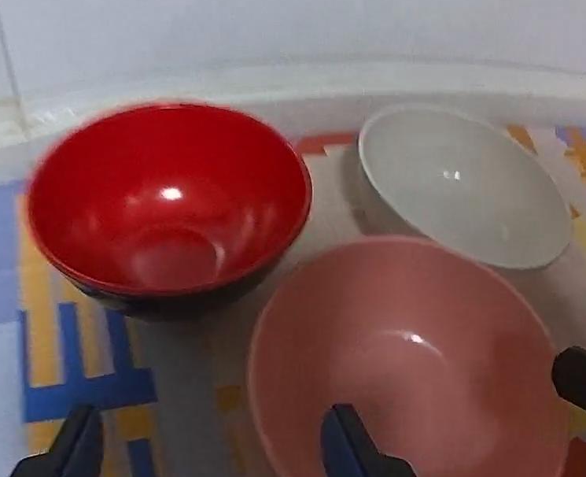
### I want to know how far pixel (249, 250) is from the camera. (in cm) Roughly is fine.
roughly 22 cm

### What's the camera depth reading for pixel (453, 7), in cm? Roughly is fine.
roughly 30 cm

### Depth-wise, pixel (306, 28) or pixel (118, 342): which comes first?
pixel (118, 342)

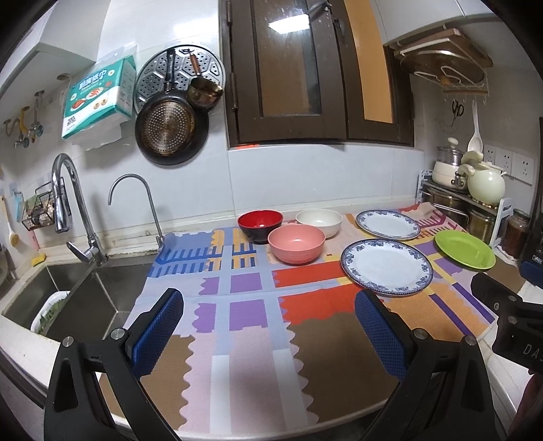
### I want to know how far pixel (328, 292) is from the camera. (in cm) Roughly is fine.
roughly 36 cm

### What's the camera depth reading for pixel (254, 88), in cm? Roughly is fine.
roughly 53 cm

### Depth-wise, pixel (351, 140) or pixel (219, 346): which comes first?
pixel (219, 346)

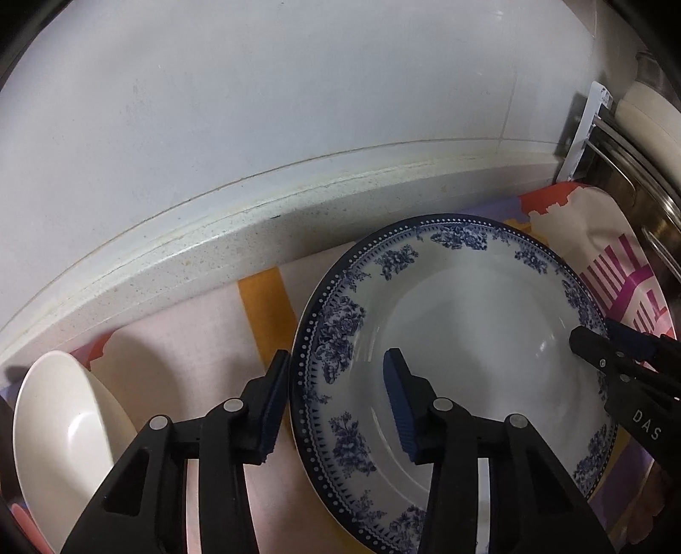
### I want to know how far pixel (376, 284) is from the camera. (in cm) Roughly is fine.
roughly 14 cm

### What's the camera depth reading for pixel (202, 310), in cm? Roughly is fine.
roughly 13 cm

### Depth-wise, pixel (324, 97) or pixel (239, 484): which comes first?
pixel (239, 484)

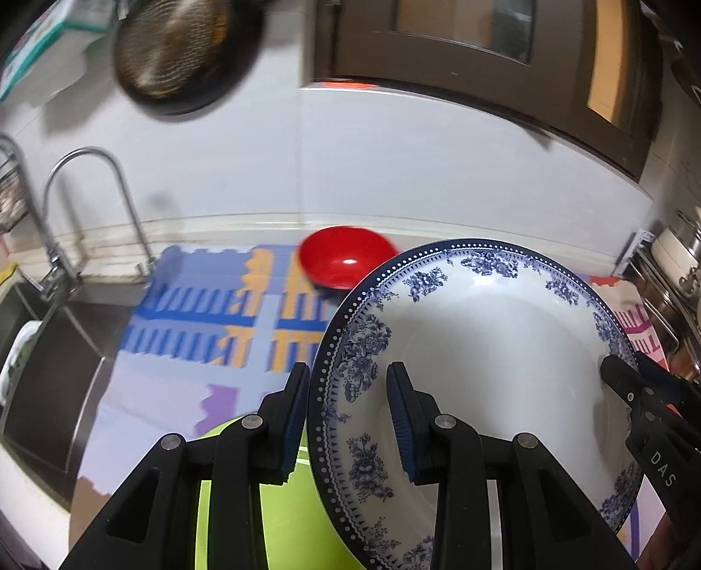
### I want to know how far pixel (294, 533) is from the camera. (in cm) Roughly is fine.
roughly 15 cm

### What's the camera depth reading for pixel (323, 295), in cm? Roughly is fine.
roughly 36 cm

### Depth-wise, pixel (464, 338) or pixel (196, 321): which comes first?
pixel (464, 338)

